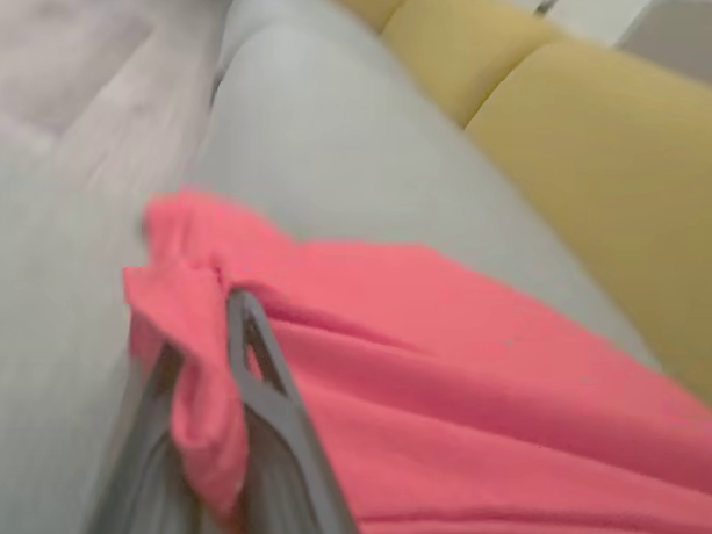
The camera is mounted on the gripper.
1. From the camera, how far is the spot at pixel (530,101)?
approx. 1.406 meters
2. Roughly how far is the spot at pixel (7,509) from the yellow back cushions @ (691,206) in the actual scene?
approx. 0.989 meters
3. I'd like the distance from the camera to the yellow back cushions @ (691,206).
approx. 0.933 meters
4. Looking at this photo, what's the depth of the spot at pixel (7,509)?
approx. 0.128 meters
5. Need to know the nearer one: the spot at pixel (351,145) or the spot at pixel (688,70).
the spot at pixel (351,145)
